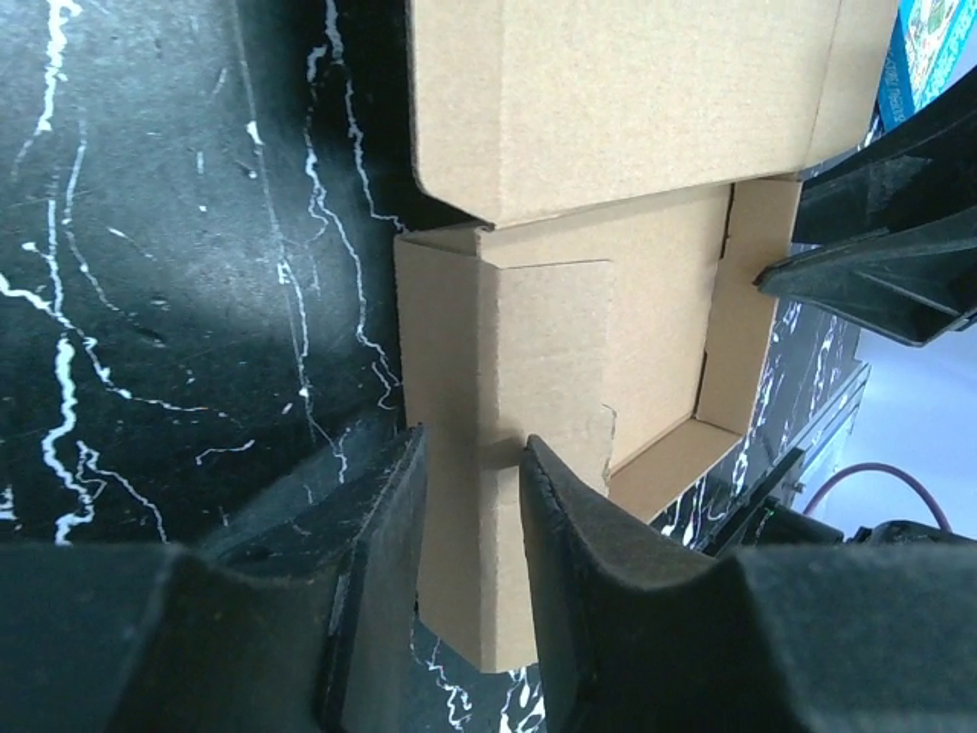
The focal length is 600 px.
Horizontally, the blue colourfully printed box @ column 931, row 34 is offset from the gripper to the right.
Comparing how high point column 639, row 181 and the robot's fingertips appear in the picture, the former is higher.
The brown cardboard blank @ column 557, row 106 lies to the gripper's right.
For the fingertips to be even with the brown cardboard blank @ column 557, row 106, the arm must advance 4.5 centimeters.
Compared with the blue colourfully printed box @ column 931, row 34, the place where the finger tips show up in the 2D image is lower.
